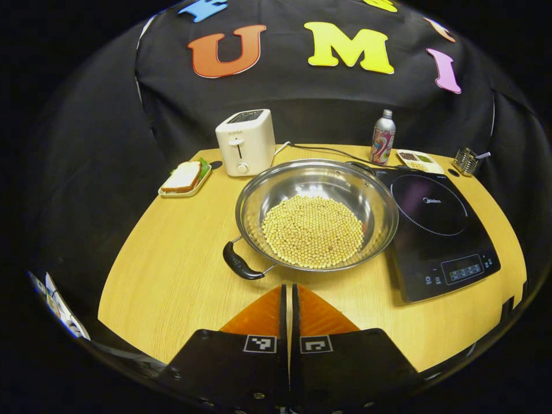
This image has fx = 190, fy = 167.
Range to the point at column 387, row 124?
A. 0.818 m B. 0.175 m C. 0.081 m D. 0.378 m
D. 0.378 m
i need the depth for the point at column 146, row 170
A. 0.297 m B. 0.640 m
B. 0.640 m
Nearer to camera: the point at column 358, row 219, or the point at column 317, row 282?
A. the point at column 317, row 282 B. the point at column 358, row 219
A. the point at column 317, row 282
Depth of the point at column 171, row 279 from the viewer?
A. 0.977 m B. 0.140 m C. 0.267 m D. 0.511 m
C. 0.267 m
